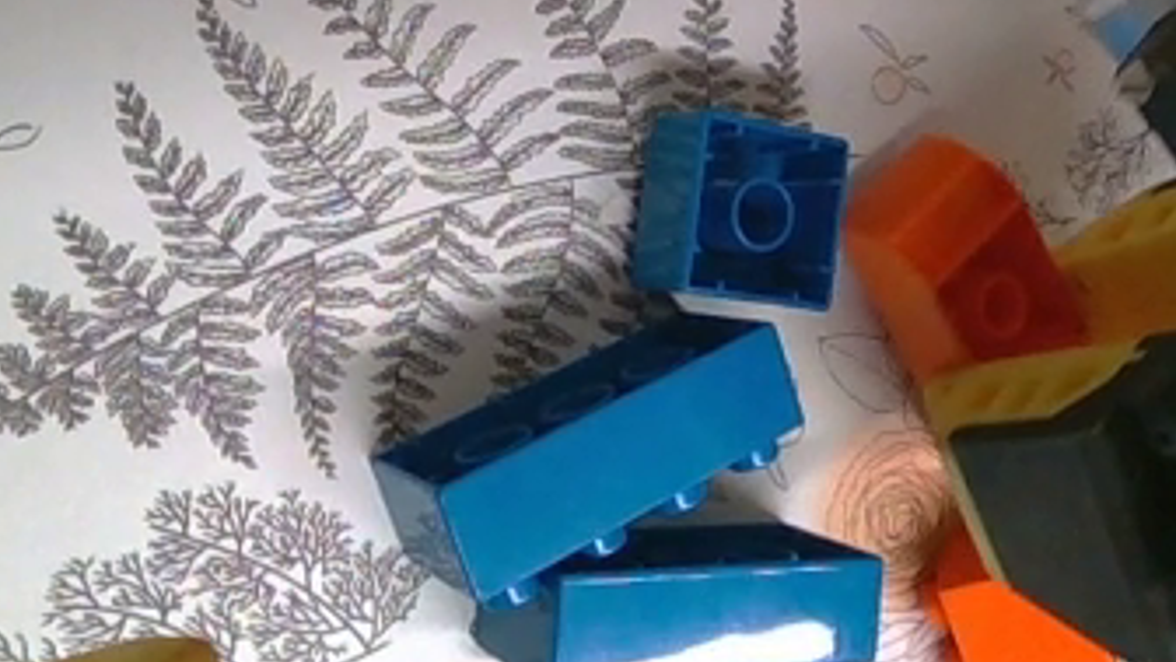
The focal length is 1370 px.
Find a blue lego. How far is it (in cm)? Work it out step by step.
Pixel: (736, 190)
Opposite edges: (640, 194), (838, 219)
Apparent span = sqrt((838 - 640)**2 + (219 - 194)**2) = 200 px
Actual span ~ 3.6 cm
Distance = focal length * actual span / apparent span = 1370 * 3.6 / 200 = 24.7 cm
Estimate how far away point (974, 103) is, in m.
0.30
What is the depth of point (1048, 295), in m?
0.28
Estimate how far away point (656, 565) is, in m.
0.22
